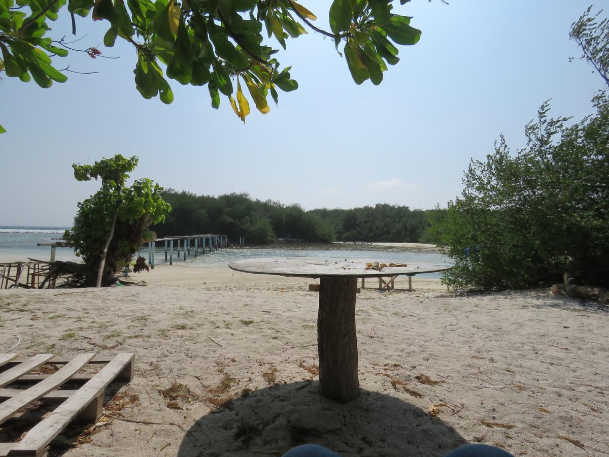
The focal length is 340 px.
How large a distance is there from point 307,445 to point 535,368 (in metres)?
2.87

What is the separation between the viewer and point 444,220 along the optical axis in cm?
930

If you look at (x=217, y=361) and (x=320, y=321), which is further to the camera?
(x=217, y=361)

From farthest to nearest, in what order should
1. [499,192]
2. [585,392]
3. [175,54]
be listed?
[499,192]
[585,392]
[175,54]

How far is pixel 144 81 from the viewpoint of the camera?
3.94 ft

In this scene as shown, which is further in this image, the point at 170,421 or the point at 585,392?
the point at 585,392

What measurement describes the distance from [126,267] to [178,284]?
9.49 ft

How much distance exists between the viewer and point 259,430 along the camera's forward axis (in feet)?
6.20

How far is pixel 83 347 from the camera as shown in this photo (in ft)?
10.2

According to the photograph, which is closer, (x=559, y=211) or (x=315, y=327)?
(x=315, y=327)

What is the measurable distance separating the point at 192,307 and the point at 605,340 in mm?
5067

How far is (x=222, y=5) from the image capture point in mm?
950

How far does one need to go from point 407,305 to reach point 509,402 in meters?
3.36

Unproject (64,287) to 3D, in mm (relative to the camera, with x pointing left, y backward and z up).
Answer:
(5115, -7227, -1261)

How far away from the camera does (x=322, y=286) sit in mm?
2270

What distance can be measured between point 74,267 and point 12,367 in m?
5.97

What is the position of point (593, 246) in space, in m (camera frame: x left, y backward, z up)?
(-5.56, -6.53, -0.34)

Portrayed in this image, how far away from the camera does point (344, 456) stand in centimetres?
165

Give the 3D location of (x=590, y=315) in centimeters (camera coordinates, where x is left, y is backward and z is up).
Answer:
(-412, -488, -125)

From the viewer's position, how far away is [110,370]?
6.95 ft

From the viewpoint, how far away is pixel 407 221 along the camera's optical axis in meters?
55.1

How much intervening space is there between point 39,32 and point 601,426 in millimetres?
3483

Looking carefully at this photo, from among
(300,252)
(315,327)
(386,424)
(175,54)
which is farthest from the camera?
(300,252)
